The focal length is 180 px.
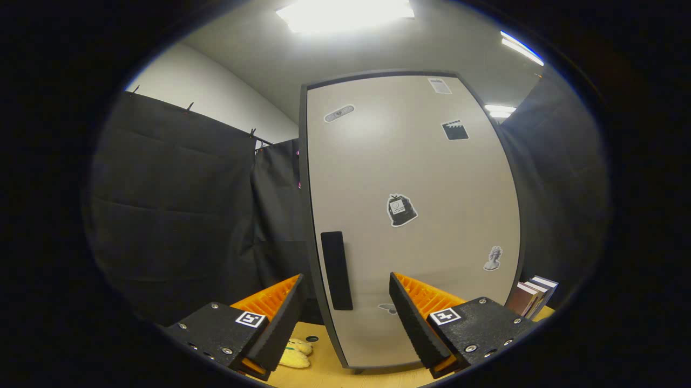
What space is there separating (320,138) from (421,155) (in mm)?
159

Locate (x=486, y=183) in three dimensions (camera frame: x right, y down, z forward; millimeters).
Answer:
(209, -31, 211)

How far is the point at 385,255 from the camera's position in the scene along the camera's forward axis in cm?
23.3

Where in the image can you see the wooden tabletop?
[372, 377]

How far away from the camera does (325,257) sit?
0.799 feet

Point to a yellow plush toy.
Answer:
[296,354]

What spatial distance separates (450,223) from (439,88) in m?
0.285

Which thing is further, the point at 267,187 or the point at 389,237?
the point at 267,187

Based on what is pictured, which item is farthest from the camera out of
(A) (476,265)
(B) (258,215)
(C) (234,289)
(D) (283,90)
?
(D) (283,90)

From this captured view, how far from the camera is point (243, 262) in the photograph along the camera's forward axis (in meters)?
0.926

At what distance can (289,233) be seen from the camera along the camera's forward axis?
1.088m

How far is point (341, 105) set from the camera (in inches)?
10.45

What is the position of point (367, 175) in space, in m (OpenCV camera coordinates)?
(0.026, -0.041, 0.247)

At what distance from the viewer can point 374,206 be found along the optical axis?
242 mm

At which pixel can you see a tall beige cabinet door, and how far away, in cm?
(410, 178), 23.5 cm

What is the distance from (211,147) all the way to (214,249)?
778 mm

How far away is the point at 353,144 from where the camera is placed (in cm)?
25.5

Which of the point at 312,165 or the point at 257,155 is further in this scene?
the point at 257,155

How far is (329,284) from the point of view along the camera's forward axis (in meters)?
0.239

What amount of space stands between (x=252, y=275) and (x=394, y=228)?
111.8cm
